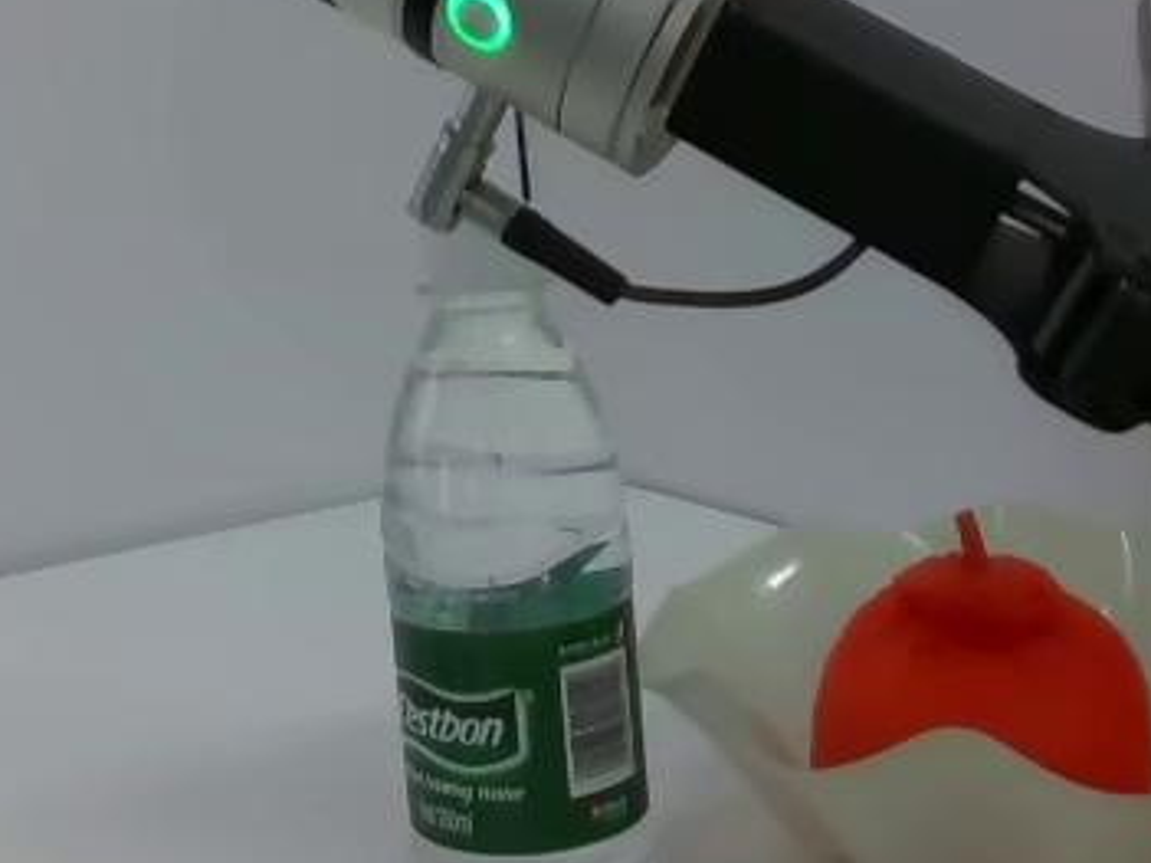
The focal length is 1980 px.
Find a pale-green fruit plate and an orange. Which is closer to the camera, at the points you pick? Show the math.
Pale-green fruit plate: at (778, 677), depth ≈ 54.9 cm
Orange: at (985, 684), depth ≈ 49.1 cm
Compare the depths: 49.1 < 54.9
Answer: orange
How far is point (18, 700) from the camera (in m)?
0.698
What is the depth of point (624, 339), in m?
0.935
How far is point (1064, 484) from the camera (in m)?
0.695
